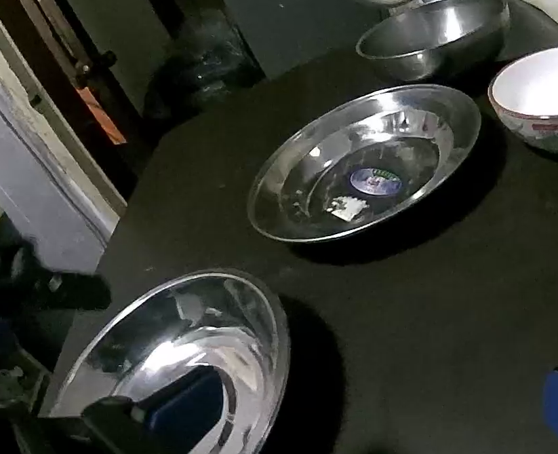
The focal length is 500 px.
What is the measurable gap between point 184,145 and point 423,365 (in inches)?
18.38

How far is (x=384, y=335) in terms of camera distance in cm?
22.9

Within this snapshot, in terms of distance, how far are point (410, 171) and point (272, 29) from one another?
0.972 m

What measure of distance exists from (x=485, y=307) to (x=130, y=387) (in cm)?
20.8

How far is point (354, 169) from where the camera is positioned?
1.125ft

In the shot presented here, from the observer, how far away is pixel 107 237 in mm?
1098

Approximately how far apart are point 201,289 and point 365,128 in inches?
6.67

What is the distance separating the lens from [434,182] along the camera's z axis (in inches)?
10.19

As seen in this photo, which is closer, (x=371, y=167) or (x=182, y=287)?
(x=182, y=287)

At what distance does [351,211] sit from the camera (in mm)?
307

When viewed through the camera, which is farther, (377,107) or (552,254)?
(377,107)

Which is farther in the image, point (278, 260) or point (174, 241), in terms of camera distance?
point (174, 241)

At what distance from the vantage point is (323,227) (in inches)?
12.15

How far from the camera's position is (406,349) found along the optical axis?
0.215m

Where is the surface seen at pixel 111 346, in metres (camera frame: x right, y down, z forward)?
(-0.107, 0.072, 0.300)

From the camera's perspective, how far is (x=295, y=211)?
336 mm

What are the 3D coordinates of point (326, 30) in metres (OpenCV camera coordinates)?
(0.099, -0.468, 1.148)

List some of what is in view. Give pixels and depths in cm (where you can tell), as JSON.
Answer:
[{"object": "blue sticker", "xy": [375, 182], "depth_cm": 31.8}, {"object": "steel bowl", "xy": [432, 36]}]
